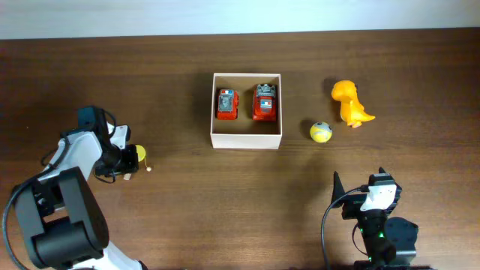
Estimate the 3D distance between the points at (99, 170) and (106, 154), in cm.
11.4
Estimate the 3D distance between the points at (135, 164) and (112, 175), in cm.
6.3
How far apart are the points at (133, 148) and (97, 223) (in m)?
0.373
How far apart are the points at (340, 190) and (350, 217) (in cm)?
7.1
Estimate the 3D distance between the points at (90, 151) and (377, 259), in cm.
57.1
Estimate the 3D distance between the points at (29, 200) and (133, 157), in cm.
37.6
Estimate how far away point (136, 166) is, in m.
0.838
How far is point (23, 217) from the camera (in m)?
0.465
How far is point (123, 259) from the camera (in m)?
0.625
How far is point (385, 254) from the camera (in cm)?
61.7
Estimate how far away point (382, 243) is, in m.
0.609
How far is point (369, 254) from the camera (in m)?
0.665
